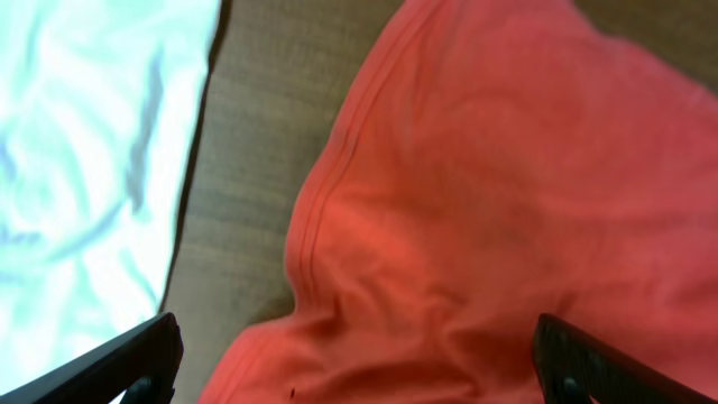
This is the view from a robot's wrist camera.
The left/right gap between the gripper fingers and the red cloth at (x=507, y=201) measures 0.08 metres right.
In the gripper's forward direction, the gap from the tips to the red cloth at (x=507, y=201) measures 0.11 metres.
